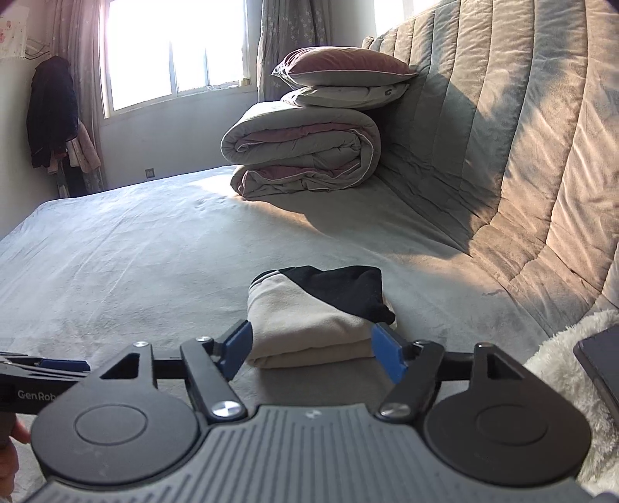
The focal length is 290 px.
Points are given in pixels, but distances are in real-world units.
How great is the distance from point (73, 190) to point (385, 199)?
274.6 cm

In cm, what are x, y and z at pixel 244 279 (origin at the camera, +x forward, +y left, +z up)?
(52.5, 12.3, -4.2)

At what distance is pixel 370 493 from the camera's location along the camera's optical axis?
0.03 meters

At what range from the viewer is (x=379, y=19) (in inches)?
42.58

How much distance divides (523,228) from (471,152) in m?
0.23

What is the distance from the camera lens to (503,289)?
40.0 centimetres

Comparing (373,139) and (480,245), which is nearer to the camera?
(480,245)

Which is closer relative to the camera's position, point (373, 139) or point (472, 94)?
point (472, 94)

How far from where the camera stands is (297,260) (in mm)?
567

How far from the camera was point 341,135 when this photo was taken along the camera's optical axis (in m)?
0.86

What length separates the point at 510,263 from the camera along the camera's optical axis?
41.5cm

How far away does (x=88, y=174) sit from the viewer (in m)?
1.99

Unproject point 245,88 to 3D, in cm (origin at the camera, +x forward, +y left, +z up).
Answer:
(206.9, 54.4, 141.4)

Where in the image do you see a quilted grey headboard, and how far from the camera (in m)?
(522, 136), 0.398 m

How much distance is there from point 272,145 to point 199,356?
0.88m

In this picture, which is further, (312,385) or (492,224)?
(492,224)

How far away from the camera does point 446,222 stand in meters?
0.59

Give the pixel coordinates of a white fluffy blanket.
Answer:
[561,360]

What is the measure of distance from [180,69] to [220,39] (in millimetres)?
446
